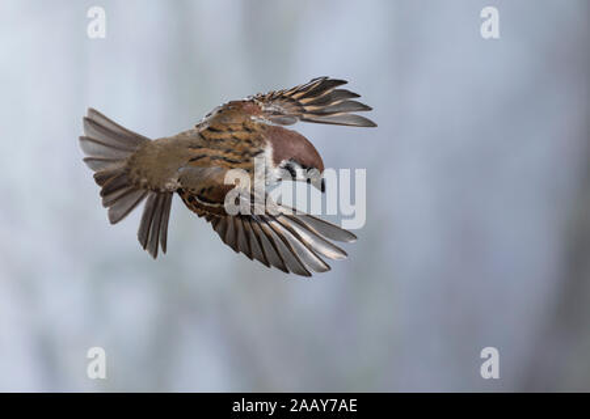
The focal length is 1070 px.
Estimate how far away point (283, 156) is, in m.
0.54
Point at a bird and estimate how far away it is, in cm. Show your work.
Location: (220, 156)
Edges: (95, 174), (375, 125)
Size in pixels = √((375 - 95)² + (174 - 125)²) = 284 px
Physical size ≈ 14.7 cm
Depth = focal length × physical size / size in pixels = 1070 × 14.7 / 284 = 55.4 cm
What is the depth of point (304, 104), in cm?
58.0
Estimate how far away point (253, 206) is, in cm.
54.5
